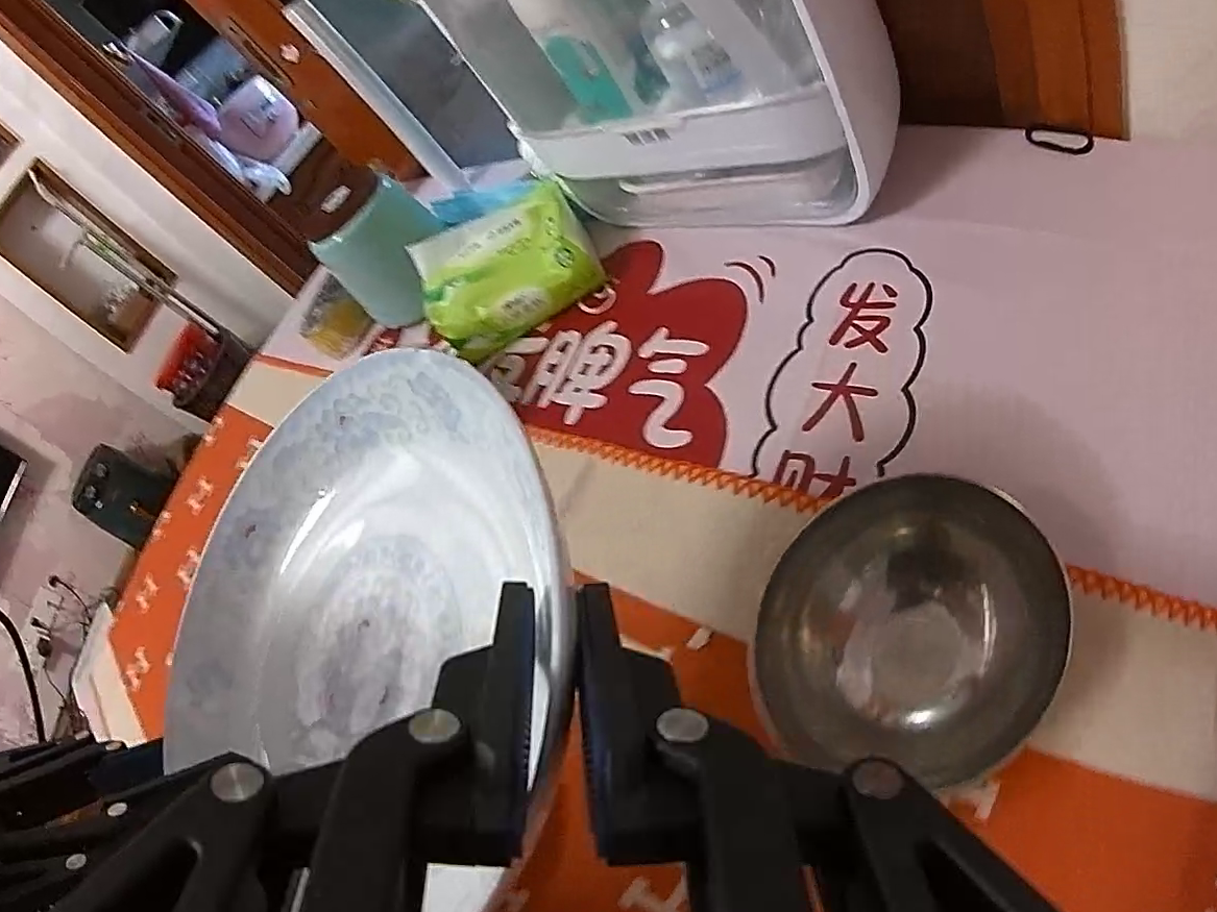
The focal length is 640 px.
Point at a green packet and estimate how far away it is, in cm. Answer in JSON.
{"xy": [497, 273], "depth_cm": 47.2}
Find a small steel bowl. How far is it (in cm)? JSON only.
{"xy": [915, 612], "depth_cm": 21.2}
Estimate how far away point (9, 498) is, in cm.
140.5
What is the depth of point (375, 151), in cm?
83.8
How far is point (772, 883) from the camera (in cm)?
5.1
